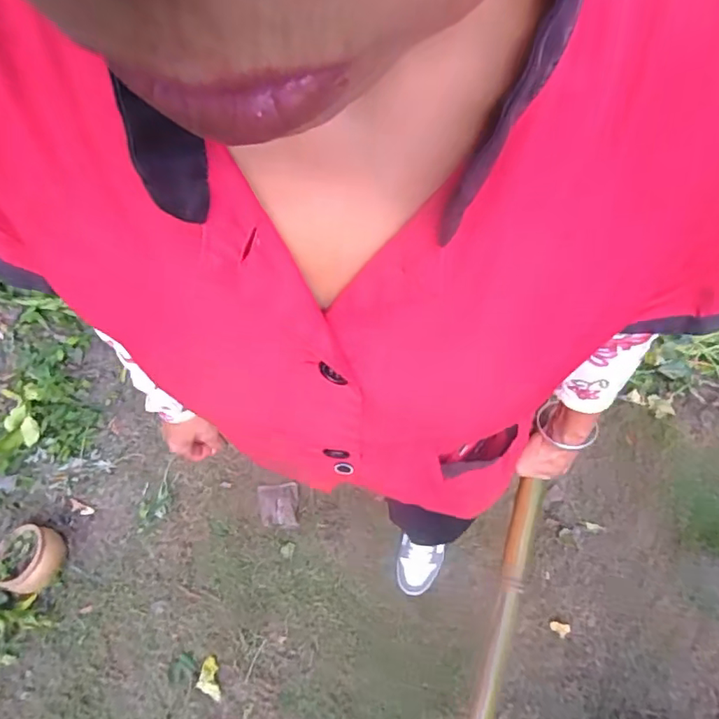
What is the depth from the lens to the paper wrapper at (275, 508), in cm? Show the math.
Edges: (287, 482), (287, 529)
Real size across the view ~ 10.4 cm
Apparent size = 529 - 482 = 47 px
Focal length ~ 540 px
Depth = focal length * real size / apparent size = 540 * 10.4 / 47 = 119.5 cm
